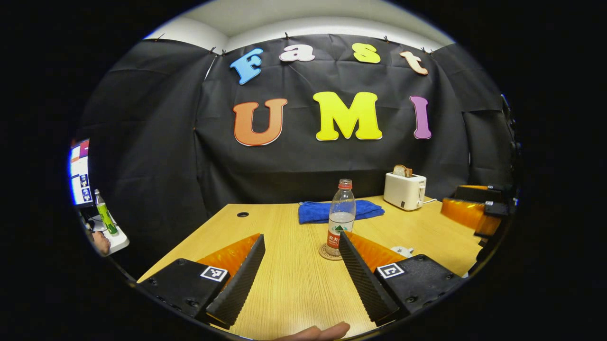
Question: how far apart pixel (371, 66) and pixel (221, 71)
Report lengths in cm.
Answer: The distance is about 91.5 centimeters.

Question: how far apart pixel (315, 198) and pixel (204, 154)
Report lengths in cm.
Answer: The distance is about 64.4 centimeters.

Question: how far apart pixel (273, 196) and pixel (230, 237)
Report lengths in cm.
Answer: The distance is about 34.8 centimeters.

